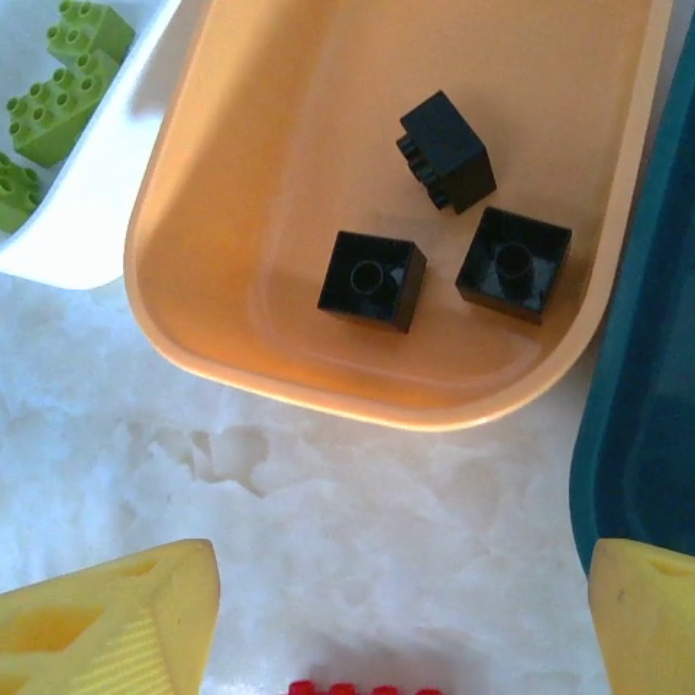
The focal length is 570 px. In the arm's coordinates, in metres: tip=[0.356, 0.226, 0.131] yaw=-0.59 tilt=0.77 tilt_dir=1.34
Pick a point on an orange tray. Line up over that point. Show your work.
Orange tray: at (277, 155)
Spot straight below the gripper: (510, 533)
Gap right in the picture ≈ -0.094 m
Gap up in the picture ≈ 0.161 m
Picture right, in the arm's axes = (cos(yaw), sin(yaw)) = (cos(-0.59), sin(-0.59)) = (0.831, -0.556)
Picture up, in the arm's axes = (-sin(yaw), cos(yaw)) = (0.556, 0.831)
Move = gap right · picture right + gap up · picture up = -0.094 · (0.831, -0.556) + 0.161 · (0.556, 0.831) = (0.011, 0.186) m
New position = tip + move = (0.356, 0.226) + (0.011, 0.186) = (0.367, 0.412) m
Distance to move = √(0.011² + 0.186²) = 0.186 m
Lined up already (within 0.02 m)? 0.186 ≥ 0.02, so no
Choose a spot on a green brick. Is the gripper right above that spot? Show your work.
Green brick: at (90, 28)
Spot straight below the gripper: (510, 533)
Gap right in the picture ≈ -0.202 m
Gap up in the picture ≈ 0.253 m
Picture right, in the arm's axes = (cos(yaw), sin(yaw)) = (cos(-0.59), sin(-0.59)) = (0.831, -0.556)
Picture up, in the arm's axes = (-sin(yaw), cos(yaw)) = (0.556, 0.831)
Move = gap right · picture right + gap up · picture up = -0.202 · (0.831, -0.556) + 0.253 · (0.556, 0.831) = (-0.027, 0.323) m
New position = tip + move = (0.356, 0.226) + (-0.027, 0.323) = (0.329, 0.549) m
Distance to move = √((-0.027)² + 0.323²) = 0.324 m
Lined up (within 0.02 m)? 0.324 ≥ 0.02, so no
